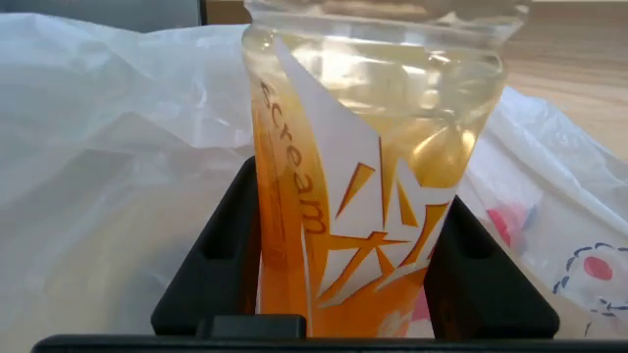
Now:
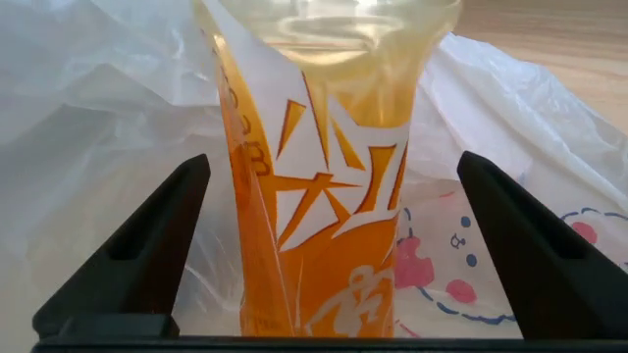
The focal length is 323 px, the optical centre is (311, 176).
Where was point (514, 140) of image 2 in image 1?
[524, 173]
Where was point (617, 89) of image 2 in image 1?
[622, 115]
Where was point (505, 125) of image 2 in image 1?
[515, 158]
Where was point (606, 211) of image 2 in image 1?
[620, 246]
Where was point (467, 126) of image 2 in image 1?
[477, 159]
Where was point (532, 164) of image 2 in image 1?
[542, 197]
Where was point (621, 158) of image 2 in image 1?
out of view
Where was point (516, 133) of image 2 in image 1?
[526, 167]
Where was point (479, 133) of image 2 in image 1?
[489, 166]
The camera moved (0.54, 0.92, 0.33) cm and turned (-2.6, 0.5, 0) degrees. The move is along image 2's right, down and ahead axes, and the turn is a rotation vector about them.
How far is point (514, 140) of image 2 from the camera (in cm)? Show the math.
Match in image 1: (524, 173)
Lens distortion: small
Corrected for the turn = (524, 173) rotated by (2.6, -0.5, 0) degrees = (520, 158)
Disparity in y = 158 - 140 = 18 px
Pixels from centre = 158 - 176 = -18 px
Depth = (focal length × move down - pixels from centre × move ahead) / disparity = (323 × 0.92 - (-18) × 0.33) / 18 = (297.16 - (-5.94)) / 18 = 303.1 / 18 = 16.8 cm
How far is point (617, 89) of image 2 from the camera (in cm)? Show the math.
Match in image 1: (622, 115)
Lens distortion: small
Corrected for the turn = (622, 115) rotated by (2.6, -0.5, 0) degrees = (620, 100)
Disparity in y = 100 - 89 = 11 px
Pixels from centre = 100 - 176 = -76 px
Depth = (focal length × move down - pixels from centre × move ahead) / disparity = (323 × 0.92 - (-76) × 0.33) / 11 = (297.16 - (-25.08)) / 11 = 322.24 / 11 = 29.3 cm
